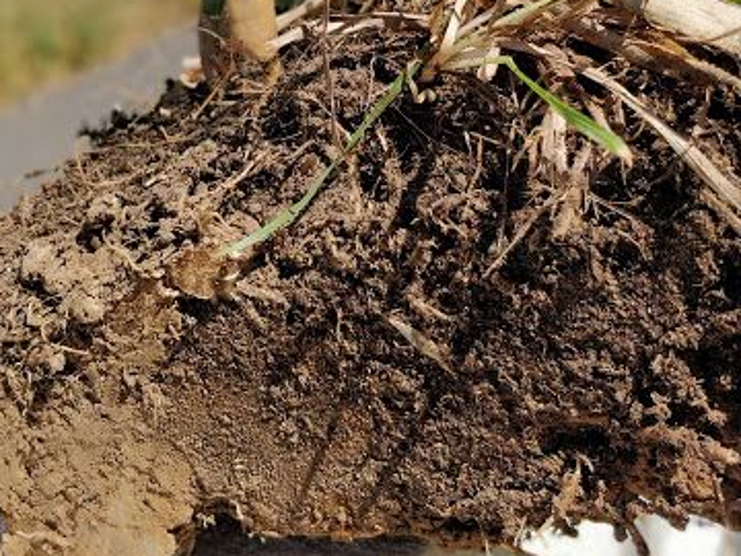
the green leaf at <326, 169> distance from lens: 55 cm
